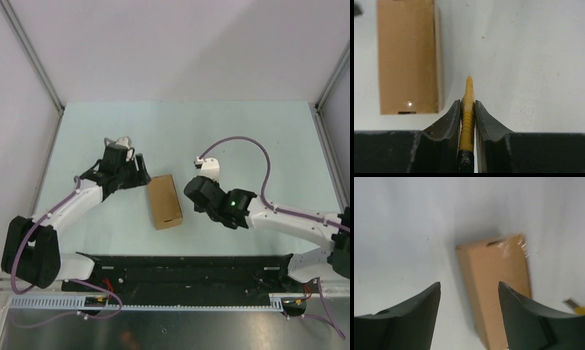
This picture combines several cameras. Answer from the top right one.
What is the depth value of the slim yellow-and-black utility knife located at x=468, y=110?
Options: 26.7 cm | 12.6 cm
12.6 cm
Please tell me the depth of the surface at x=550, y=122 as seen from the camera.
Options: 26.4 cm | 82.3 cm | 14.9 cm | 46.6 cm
26.4 cm
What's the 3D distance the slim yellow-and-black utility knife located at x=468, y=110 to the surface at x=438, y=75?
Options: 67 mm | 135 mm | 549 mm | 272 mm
135 mm
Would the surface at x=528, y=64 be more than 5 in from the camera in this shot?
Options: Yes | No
Yes
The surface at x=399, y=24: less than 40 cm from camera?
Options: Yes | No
Yes
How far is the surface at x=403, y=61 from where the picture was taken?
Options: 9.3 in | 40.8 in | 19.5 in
9.3 in
